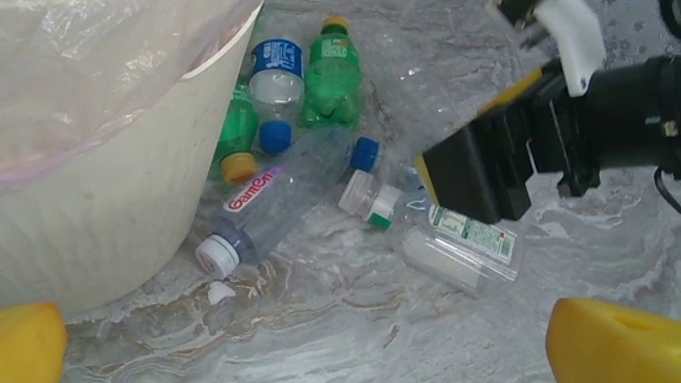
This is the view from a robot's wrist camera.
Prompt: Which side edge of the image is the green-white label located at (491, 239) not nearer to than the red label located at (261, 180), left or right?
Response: left

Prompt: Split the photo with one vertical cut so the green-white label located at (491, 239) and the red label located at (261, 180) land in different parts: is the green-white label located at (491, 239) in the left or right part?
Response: right

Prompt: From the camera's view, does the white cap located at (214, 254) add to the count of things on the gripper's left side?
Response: yes

